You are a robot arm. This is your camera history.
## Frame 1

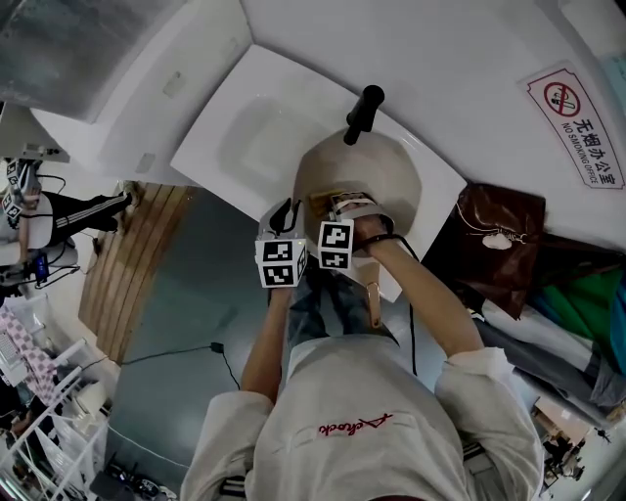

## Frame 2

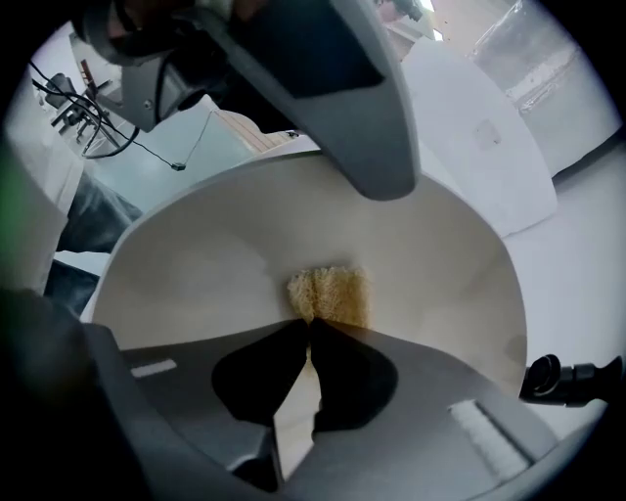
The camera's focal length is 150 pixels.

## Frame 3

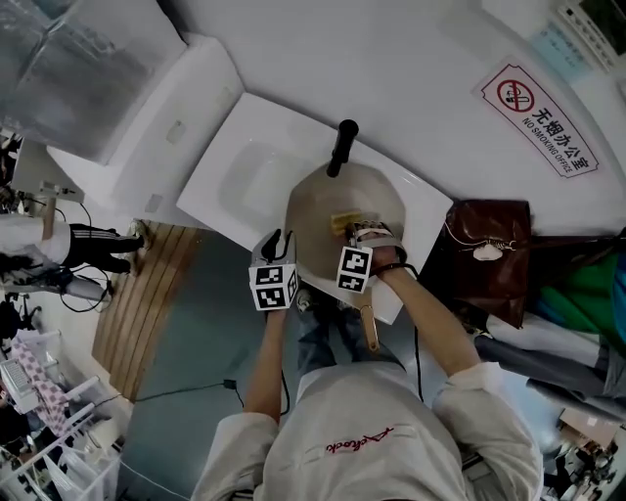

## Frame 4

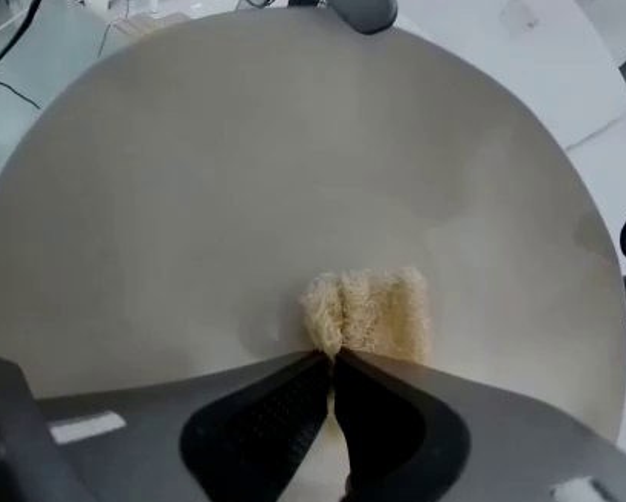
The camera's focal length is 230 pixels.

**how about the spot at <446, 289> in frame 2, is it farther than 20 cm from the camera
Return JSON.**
{"result": false}

